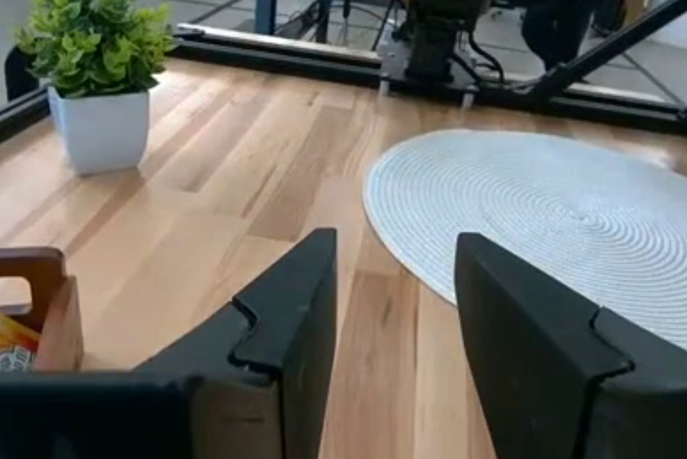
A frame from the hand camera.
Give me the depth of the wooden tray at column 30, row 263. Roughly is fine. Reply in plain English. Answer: I'd estimate 10 inches.
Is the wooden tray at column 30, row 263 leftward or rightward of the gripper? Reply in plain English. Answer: That's left.
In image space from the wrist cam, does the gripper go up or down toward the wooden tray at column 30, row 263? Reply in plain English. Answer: Down, toward the wooden tray at column 30, row 263.
